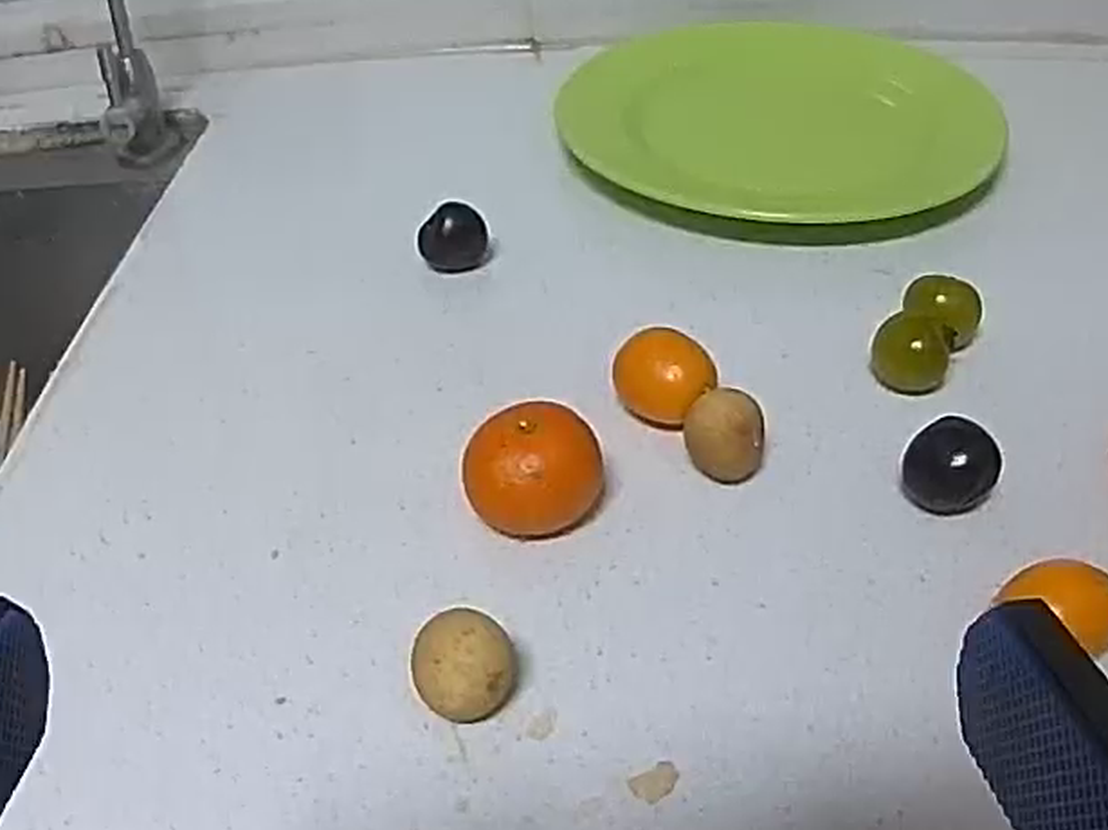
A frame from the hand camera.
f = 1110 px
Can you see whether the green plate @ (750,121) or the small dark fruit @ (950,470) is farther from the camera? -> The green plate, I'd say.
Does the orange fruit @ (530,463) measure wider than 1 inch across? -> Yep
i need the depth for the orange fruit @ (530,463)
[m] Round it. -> 0.31 meters or so.
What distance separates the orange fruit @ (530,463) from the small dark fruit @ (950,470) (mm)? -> I'd say 125 millimeters.
